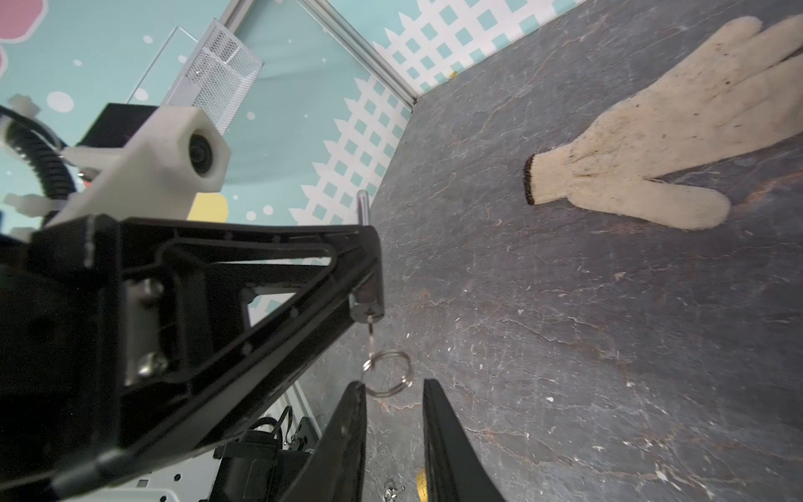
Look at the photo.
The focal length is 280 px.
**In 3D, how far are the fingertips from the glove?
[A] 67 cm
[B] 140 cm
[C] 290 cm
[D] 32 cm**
D

